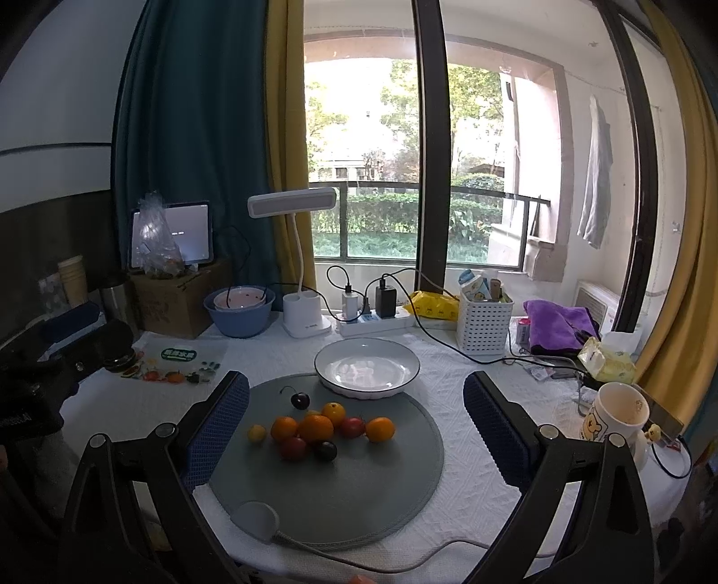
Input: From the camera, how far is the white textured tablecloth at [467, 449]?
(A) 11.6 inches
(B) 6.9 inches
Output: A
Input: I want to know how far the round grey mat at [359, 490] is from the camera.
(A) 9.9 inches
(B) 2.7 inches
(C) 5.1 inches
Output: A
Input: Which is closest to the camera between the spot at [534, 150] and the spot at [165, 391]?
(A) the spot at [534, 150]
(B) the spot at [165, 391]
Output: B
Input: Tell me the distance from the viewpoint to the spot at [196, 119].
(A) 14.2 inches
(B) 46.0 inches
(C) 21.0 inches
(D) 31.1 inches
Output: C
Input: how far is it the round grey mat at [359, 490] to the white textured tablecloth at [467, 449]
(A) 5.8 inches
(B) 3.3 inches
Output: A
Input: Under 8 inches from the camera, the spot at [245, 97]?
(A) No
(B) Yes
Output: A
